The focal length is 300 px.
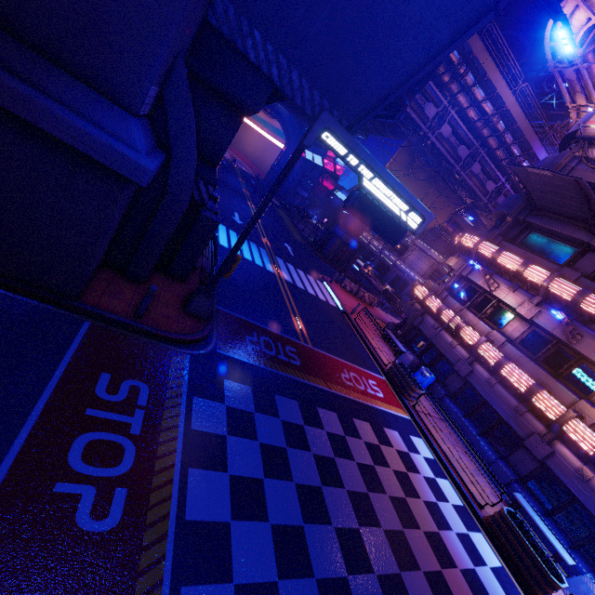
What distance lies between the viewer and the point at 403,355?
19.8m

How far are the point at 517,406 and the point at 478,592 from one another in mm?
9360

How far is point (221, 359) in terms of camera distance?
934 centimetres

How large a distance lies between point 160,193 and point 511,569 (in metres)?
16.3

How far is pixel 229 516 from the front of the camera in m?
5.78

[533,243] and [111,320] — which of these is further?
[533,243]

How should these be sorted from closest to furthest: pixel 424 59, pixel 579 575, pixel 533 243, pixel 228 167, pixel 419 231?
1. pixel 424 59
2. pixel 419 231
3. pixel 579 575
4. pixel 533 243
5. pixel 228 167

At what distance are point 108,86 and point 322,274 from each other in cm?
2297

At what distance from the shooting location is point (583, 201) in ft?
45.7

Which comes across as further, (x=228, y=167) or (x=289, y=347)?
(x=228, y=167)

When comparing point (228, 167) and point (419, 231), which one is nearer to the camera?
point (419, 231)

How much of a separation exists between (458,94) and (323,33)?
21483 millimetres

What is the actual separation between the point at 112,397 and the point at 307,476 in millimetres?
5102

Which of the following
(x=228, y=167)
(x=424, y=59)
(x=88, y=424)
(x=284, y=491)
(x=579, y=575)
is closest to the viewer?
(x=88, y=424)

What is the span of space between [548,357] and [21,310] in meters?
21.2

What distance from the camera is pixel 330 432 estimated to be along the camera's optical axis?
32.1ft

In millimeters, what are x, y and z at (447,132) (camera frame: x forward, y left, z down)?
(24156, -12191, -13399)

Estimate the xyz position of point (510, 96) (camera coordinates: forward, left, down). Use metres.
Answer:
(21.91, -15.71, -14.82)

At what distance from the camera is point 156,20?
17.8 feet

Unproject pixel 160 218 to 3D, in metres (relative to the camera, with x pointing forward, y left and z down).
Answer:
(8.56, 3.95, -2.26)

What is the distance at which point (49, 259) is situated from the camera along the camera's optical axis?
264 inches

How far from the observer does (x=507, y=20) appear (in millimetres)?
52688

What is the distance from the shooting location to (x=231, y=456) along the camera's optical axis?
686 centimetres
